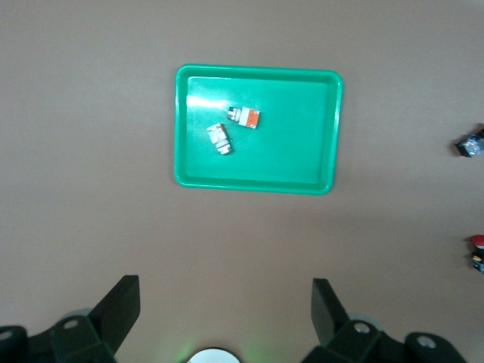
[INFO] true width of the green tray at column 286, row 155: 33.7 centimetres
